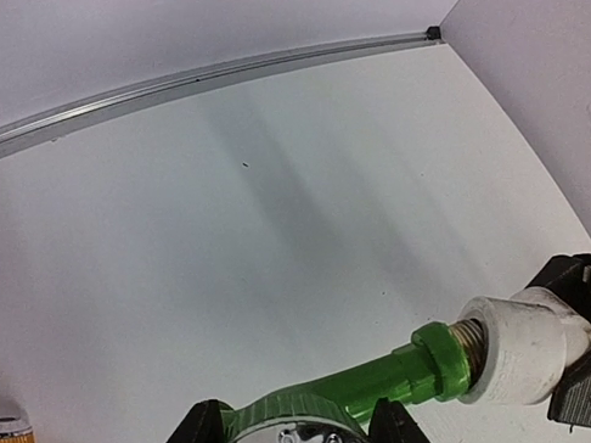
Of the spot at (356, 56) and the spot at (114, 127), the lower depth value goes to the spot at (114, 127).
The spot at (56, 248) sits 0.30 m from the camera.
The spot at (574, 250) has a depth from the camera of 0.53 m.
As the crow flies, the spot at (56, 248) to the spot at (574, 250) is 0.66 m.
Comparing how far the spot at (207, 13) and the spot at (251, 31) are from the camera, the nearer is the spot at (207, 13).
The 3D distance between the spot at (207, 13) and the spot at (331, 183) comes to 0.22 m.
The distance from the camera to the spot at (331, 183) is 0.43 m.
